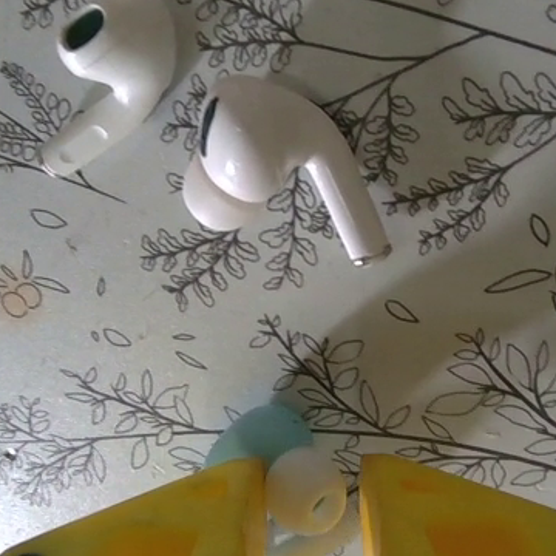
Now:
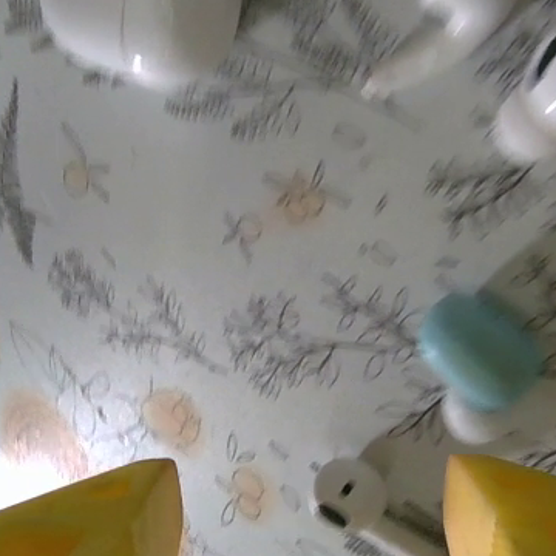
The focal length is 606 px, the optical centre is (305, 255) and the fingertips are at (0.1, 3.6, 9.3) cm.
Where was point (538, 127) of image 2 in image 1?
[225, 192]
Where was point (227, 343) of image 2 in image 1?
out of view
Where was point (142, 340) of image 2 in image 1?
out of view
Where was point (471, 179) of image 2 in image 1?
[184, 249]
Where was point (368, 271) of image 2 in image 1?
[106, 358]
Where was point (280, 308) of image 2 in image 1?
[26, 412]
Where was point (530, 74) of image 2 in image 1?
[200, 140]
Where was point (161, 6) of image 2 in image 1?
out of view
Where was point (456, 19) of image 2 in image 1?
[116, 85]
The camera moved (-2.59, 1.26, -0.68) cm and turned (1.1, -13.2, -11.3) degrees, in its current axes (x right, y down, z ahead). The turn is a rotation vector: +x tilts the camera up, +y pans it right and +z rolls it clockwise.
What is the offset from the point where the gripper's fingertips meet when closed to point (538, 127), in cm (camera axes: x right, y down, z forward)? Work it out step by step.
Match in image 1: (225, 192)
Lens distortion: small
With the camera's turn undone = (225, 192) rotated by (-1.1, 13.2, 11.3) degrees = (377, 203)
Disparity in x = 377 - 538 = -161 px
Pixels from centre = 377 - 305 = 72 px
Depth = (focal length · move right - pixels from centre · move ahead) / disparity = (606 · (-2.59) - 72 · (-0.68)) / (-161) = (-1569.54 - (-48.96)) / (-161) = -1520.58 / (-161) = 9.4 cm
Right of the camera = (x - centre x) · depth / focal length = (538 - 305) · 9.4 / 606 = 3.6 cm
Down from the camera = (y - centre y) · depth / focal length = (127 - 255) · 9.4 / 606 = -2.0 cm
From the fingertips = (right, down, depth) - fingertips = (3.6, -2.0, 9.4) - (0.1, 3.6, 9.3) = (3.5, -5.6, 0.1) cm
Would the fingertips close on that exact spot? no
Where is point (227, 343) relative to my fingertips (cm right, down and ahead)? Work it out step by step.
Match in image 1: out of view, so can't triangulate
Estimated depth ≈ 14.1 cm
Right of the camera = (x - centre x) · depth / focal length = (227 - 305) · 14.1 / 606 = -1.8 cm
Down from the camera = (y - centre y) · depth / focal length = (343 - 255) · 14.1 / 606 = 2.0 cm
From the fingertips = (right, down, depth) - fingertips = (-1.8, 2.0, 14.1) - (0.1, 3.6, 9.3) = (-1.9, -1.6, 4.8) cm
Would the fingertips close on that exact spot? no
